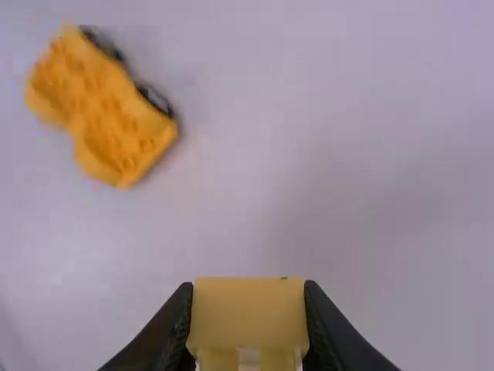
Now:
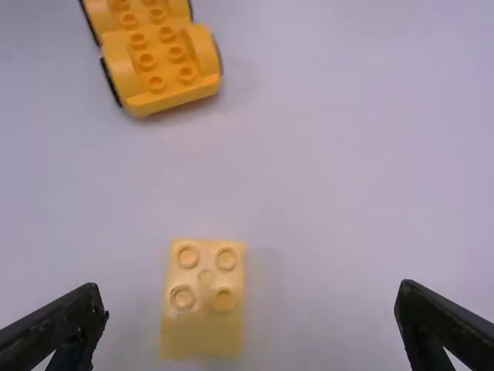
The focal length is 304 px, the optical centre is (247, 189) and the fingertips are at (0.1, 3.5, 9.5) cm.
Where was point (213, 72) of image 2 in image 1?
[163, 128]
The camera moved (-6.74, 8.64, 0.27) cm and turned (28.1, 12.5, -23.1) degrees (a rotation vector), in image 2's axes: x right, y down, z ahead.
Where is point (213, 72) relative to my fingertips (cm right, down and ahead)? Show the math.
In image 1: (163, 128)
Lens distortion: small
With the camera's turn undone = (163, 128) rotated by (-28.1, -12.5, 23.1) degrees = (90, 232)
Parallax in y = 232 − 72 = 160 px
Pixels from centre = 232 − 189 = 43 px
Depth = (focal length × move down − pixels from centre × move ahead) / parallax = (304 × 8.64 − 43 × 0.27) / 160 = (2626.56 − 11.61) / 160 = 2614.95 / 160 = 16.3 cm
Right of the camera = (x − centre x) × depth / focal length = (213 − 247) × 16.3 / 304 = -1.8 cm
Down from the camera = (y − centre y) × depth / focal length = (72 − 189) × 16.3 / 304 = -6.3 cm
From the fingertips = (right, down, depth) − fingertips = (-1.8, -6.3, 16.3) − (0.1, 3.5, 9.5) = (-1.9, -9.8, 6.8) cm
Is that point where the fingertips would close? no
